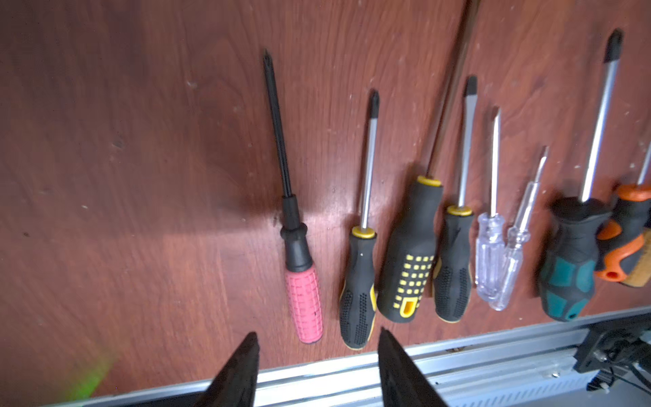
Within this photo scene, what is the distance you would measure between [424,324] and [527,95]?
0.180m

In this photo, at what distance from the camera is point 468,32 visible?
120 mm

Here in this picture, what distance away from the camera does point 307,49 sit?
11.1 cm

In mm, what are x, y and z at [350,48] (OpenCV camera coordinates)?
(15, -75, 115)

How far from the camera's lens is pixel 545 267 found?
193mm

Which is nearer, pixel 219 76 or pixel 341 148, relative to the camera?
pixel 219 76

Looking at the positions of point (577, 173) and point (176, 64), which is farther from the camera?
point (577, 173)

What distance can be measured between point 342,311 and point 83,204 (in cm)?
16.0

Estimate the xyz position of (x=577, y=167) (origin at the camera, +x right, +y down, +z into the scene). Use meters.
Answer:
(0.193, -0.028, 0.171)

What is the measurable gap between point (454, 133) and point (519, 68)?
49 millimetres

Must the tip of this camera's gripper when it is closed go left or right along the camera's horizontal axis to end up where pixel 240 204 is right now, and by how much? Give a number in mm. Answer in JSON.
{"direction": "left", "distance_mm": 47}

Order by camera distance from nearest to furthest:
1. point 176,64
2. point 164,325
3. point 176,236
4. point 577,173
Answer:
point 176,64, point 176,236, point 164,325, point 577,173

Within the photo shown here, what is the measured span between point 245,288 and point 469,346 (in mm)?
235

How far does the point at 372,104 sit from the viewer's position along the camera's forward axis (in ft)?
0.406

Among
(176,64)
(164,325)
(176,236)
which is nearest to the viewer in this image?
(176,64)

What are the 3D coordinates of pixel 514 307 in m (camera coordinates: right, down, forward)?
(0.190, 0.093, 0.223)

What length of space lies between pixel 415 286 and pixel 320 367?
4.57 inches

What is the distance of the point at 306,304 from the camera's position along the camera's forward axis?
14.4cm

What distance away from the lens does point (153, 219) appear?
0.417ft

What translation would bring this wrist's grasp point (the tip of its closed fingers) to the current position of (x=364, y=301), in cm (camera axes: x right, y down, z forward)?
(2.9, 0.9, 5.7)

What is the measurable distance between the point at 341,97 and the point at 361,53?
2.2 centimetres

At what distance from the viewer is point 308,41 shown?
110 mm

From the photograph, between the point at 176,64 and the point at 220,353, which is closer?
the point at 176,64

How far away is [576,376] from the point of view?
297 mm

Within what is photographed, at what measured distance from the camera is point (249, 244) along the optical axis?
0.144 metres

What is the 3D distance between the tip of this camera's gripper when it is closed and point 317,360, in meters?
0.126

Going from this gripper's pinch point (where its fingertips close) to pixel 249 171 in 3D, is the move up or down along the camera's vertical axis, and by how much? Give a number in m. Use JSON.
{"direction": "up", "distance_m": 0.069}
